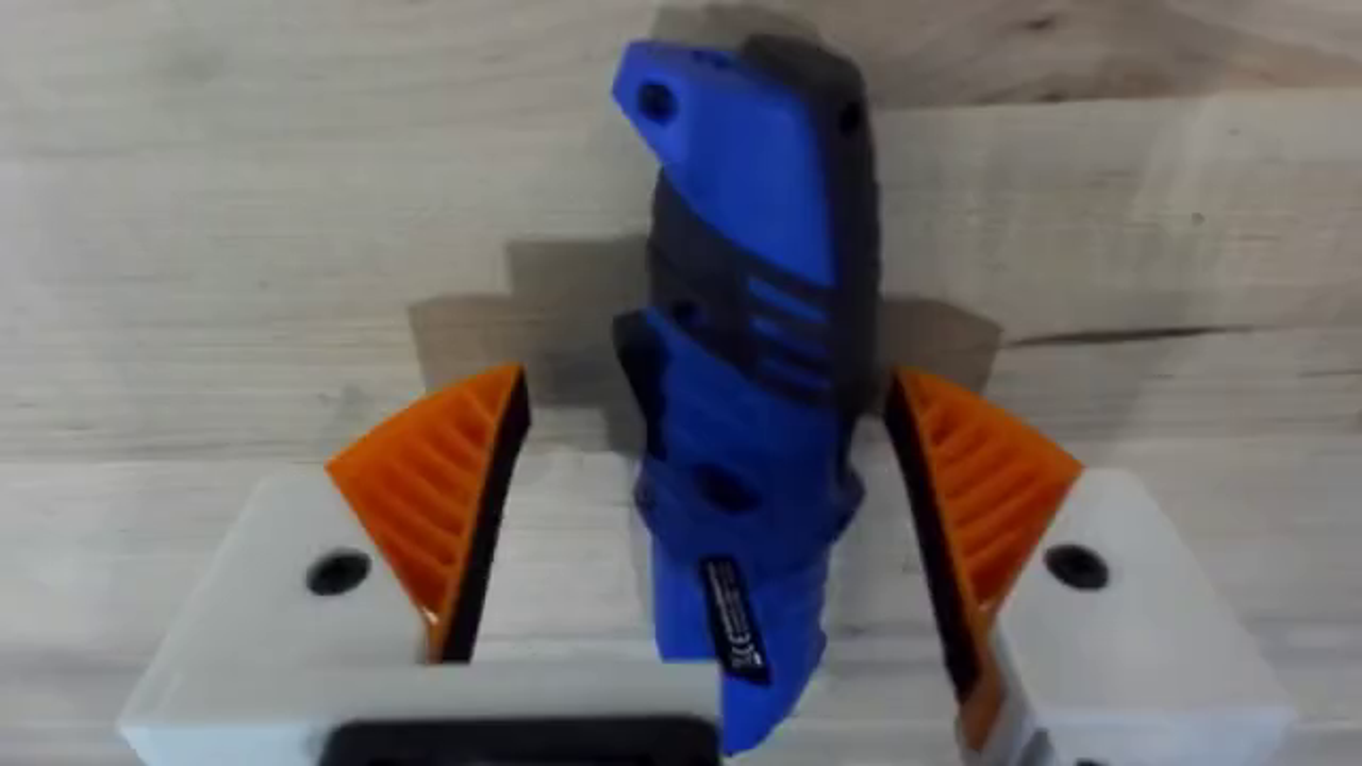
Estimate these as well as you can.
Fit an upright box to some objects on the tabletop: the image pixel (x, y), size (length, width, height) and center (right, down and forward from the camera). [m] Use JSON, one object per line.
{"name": "blue black power tool", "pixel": [748, 364], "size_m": [0.187, 0.053, 0.044], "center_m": [0.015, 0.015, 0.192]}

